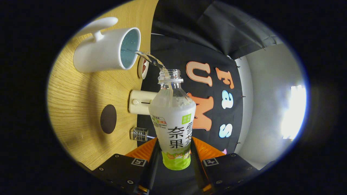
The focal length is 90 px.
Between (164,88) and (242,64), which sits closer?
(164,88)

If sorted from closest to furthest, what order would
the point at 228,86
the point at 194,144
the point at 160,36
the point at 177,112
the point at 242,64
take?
the point at 177,112 < the point at 194,144 < the point at 160,36 < the point at 228,86 < the point at 242,64

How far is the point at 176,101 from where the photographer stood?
86 millimetres

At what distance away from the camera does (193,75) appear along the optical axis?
0.744 meters

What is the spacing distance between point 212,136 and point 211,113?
0.262 metres

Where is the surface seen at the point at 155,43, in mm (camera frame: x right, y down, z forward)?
(-198, -646, 671)

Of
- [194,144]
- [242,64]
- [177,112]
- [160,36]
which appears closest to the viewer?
[177,112]

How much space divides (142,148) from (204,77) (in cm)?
81.0

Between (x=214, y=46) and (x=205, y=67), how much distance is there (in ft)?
1.386

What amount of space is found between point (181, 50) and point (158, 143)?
90.0 centimetres

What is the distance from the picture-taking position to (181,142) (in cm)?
9.9

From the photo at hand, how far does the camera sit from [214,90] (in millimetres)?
792

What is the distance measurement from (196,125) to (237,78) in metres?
0.946

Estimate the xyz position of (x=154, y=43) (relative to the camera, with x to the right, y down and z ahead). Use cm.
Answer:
(-20.3, -64.1, 66.9)

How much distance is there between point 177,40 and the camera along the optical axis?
2.416 feet

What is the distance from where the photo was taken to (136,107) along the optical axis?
384mm

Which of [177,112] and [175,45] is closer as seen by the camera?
[177,112]

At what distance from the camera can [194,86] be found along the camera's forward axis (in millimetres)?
729

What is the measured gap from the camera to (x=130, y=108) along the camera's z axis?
1.264ft

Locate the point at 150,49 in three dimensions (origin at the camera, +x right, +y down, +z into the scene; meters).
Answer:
(-0.237, -0.549, 0.677)

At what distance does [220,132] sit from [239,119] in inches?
16.23

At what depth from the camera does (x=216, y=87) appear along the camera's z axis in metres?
0.804
